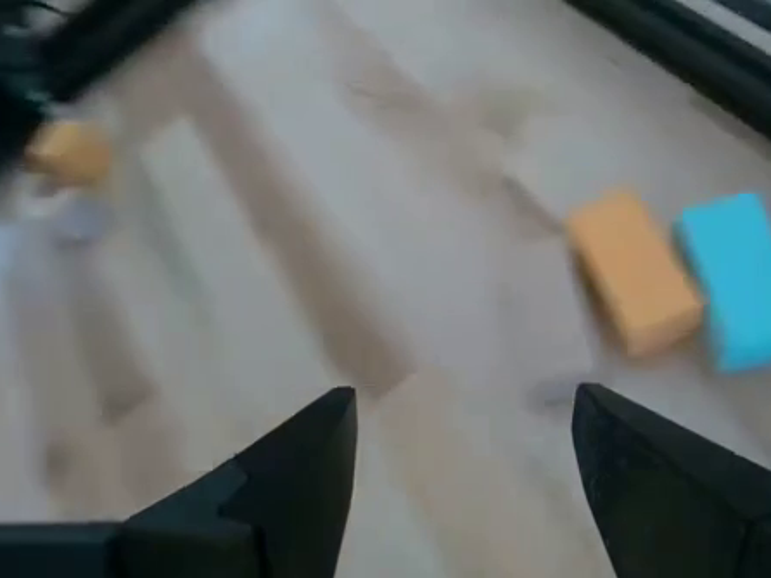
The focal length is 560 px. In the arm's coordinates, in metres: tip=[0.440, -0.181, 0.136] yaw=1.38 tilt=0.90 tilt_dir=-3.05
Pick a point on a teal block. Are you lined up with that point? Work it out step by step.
Teal block: pixel (740, 276)
Where the gripper would land if lowered straight down: (552, 512)
Error right in the picture ~ 0.080 m
Error up in the picture ~ 0.075 m
Picture right, in the arm's axes = (cos(yaw), sin(yaw)) = (cos(1.38), sin(1.38)) = (0.190, 0.982)
Picture up, in the arm's axes = (-sin(yaw), cos(yaw)) = (-0.982, 0.190)
Move = error right * picture right + error up * picture up = 0.080 * (0.190, 0.982) + 0.075 * (-0.982, 0.190) = (-0.058, 0.093) m
Goal = tip + move = (0.440, -0.181) + (-0.058, 0.093) = (0.382, -0.088) m
Distance to move = sqrt((-0.058)**2 + 0.093**2) = 0.110 m
Lined up (within 0.02 m)? 0.110 >= 0.02, so no
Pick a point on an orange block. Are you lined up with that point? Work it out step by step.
Orange block: pixel (635, 274)
Where the gripper would land if lowered straight down: (552, 512)
Error right in the picture ~ 0.045 m
Error up in the picture ~ 0.081 m
Picture right, in the arm's axes = (cos(yaw), sin(yaw)) = (cos(1.38), sin(1.38)) = (0.190, 0.982)
Picture up, in the arm's axes = (-sin(yaw), cos(yaw)) = (-0.982, 0.190)
Move = error right * picture right + error up * picture up = 0.045 * (0.190, 0.982) + 0.081 * (-0.982, 0.190) = (-0.071, 0.060) m
Goal = tip + move = (0.440, -0.181) + (-0.071, 0.060) = (0.369, -0.121) m
Distance to move = sqrt((-0.071)**2 + 0.060**2) = 0.093 m
Lined up (within 0.02 m)? 0.093 >= 0.02, so no
